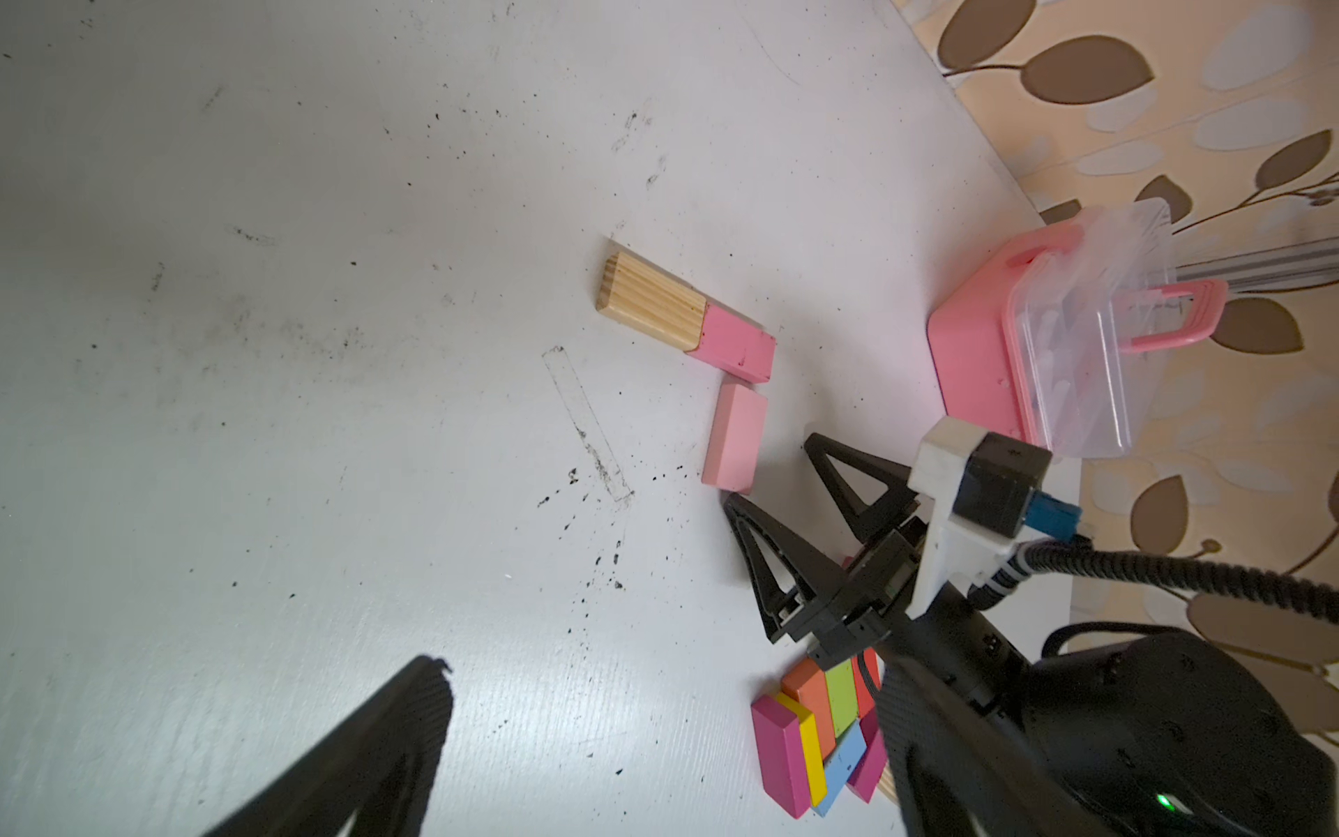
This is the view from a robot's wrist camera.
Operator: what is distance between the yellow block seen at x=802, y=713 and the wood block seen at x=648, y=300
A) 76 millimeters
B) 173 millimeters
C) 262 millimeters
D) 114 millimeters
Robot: C
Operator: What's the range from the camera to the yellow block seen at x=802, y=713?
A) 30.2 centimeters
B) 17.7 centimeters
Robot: A
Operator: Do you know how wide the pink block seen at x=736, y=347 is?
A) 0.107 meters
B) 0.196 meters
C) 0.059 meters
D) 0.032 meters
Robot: D
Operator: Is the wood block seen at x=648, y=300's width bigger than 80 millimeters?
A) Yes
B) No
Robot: B
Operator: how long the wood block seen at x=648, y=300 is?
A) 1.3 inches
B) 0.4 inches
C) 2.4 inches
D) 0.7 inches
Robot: C
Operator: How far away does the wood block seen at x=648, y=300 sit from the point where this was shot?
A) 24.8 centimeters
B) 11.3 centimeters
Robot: A
